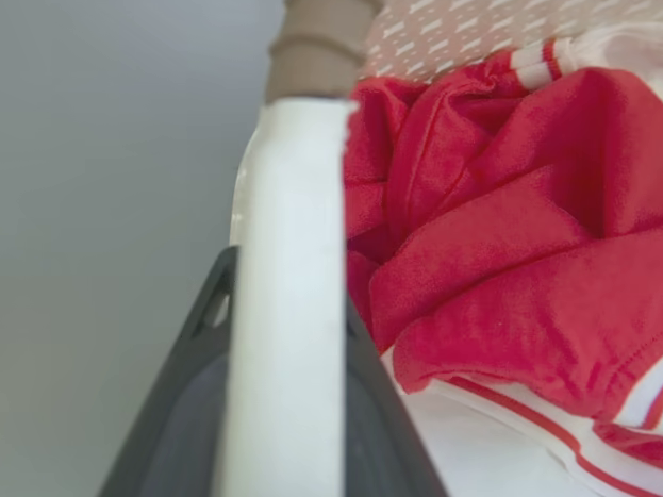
**Question:** what depth is the spot at pixel (557,216) at
Answer in m. Answer in JSON.
**Answer:** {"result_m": 0.154}

**Question:** Judge whether the spot at pixel (498,248) lies more than 0.2 m away from the camera. Answer in JSON.
**Answer:** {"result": false}

**Question:** Under 0.3 m from the camera, the spot at pixel (590,177)? Answer in JSON.
**Answer:** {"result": true}

**Question:** How far back from the lens is the spot at pixel (568,152)? Answer in m. Answer in JSON.
**Answer:** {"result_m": 0.161}

**Question:** Between the spot at pixel (557,216) and the spot at pixel (580,174), how far is it? Answer in m. Answer in JSON.
**Answer:** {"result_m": 0.017}

**Question:** the depth at the spot at pixel (407,268)? Answer in m. Answer in JSON.
**Answer:** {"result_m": 0.154}

**Question:** Can you estimate how far the spot at pixel (534,408) is from the spot at pixel (498,248)? Answer in m. Answer in JSON.
**Answer:** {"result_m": 0.051}

**Question:** 0.094 m: is the spot at pixel (580,174) farther than that from the camera? Answer in JSON.
**Answer:** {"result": true}

